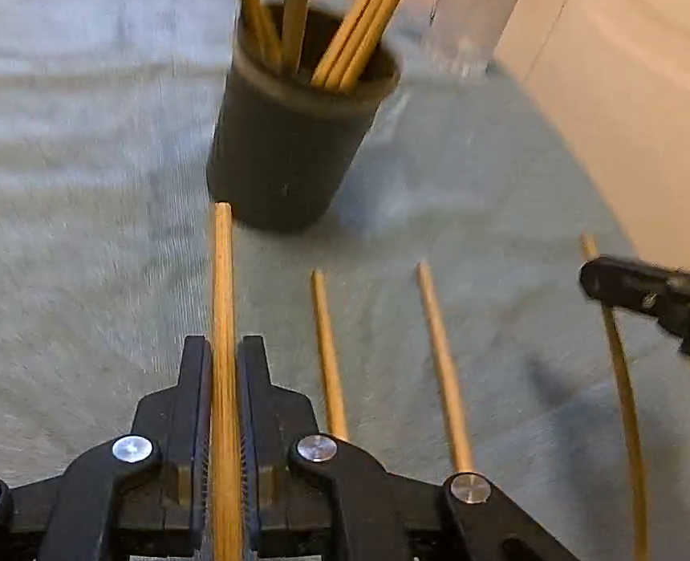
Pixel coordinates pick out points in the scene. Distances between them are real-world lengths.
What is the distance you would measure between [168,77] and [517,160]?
0.964ft

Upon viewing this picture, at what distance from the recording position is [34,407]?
0.17 m

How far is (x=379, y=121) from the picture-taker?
0.36 m

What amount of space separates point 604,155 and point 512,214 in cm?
30.0

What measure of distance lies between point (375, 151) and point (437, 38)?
0.732ft

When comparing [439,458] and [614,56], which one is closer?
[439,458]

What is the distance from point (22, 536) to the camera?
0.06 m

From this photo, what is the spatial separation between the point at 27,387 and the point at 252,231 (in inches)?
5.50

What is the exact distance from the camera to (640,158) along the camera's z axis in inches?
19.60

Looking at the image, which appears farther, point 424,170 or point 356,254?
point 424,170

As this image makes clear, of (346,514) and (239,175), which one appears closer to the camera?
(346,514)

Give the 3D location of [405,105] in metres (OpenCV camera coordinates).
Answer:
(0.055, -0.142, 0.390)

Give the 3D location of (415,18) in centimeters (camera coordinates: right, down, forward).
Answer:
(9.9, -30.6, 53.0)

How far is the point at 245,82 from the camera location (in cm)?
20.1

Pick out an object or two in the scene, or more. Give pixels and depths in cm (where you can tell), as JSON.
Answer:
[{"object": "dark holder", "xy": [291, 153], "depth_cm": 22.0}, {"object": "wooden chopstick", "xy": [222, 266]}, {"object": "clear glass pitcher", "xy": [477, 10]}]

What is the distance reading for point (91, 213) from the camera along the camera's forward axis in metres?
0.23

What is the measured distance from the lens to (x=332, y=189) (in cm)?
26.1

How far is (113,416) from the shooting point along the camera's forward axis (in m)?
0.18
